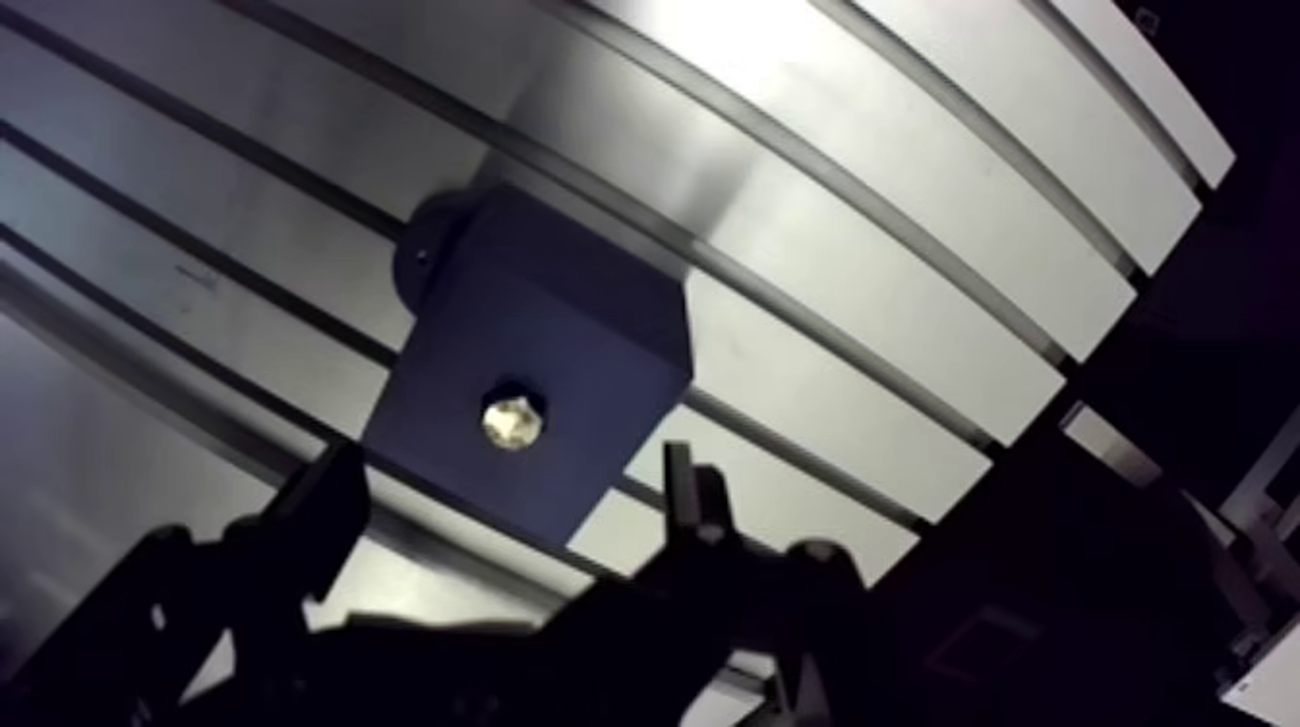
To fit around the small bright metal bolt at (511, 418), the fingers should spread 2 cm.
The small bright metal bolt at (511, 418) lies at roughly 21 cm from the camera.
